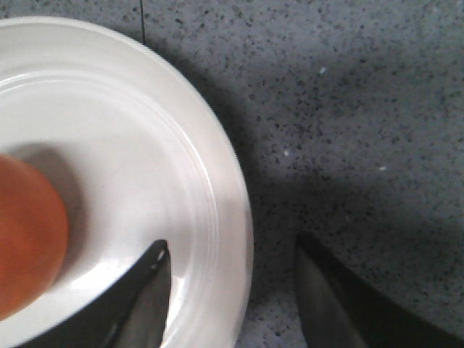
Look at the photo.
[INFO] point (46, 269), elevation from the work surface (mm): 37
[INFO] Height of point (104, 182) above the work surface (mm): 0
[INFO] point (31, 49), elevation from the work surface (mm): 19
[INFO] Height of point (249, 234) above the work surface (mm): 25
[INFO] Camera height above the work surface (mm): 181
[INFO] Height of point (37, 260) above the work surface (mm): 42
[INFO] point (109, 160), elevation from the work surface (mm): 0
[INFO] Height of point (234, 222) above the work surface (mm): 20
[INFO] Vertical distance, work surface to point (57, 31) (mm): 25
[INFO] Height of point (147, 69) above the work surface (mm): 22
